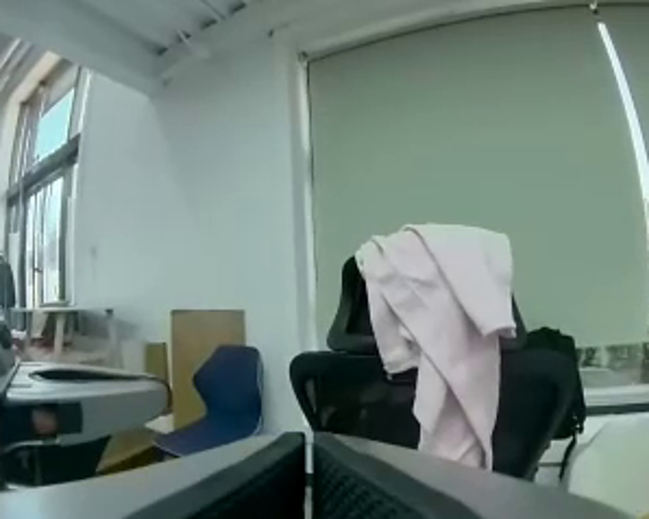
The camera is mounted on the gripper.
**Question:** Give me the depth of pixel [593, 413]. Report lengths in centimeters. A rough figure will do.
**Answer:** Roughly 135 cm from the viewpoint.

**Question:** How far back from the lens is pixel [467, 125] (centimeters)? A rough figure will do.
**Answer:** Somewhere near 160 cm.

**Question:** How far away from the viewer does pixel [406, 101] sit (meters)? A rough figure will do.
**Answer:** The camera is 1.74 m from pixel [406, 101].

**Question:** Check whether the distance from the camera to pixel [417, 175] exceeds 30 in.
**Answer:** Yes.

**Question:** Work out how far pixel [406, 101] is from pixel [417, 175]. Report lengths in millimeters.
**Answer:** Somewhere around 444 mm.

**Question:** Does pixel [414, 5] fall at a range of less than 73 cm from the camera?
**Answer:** No.

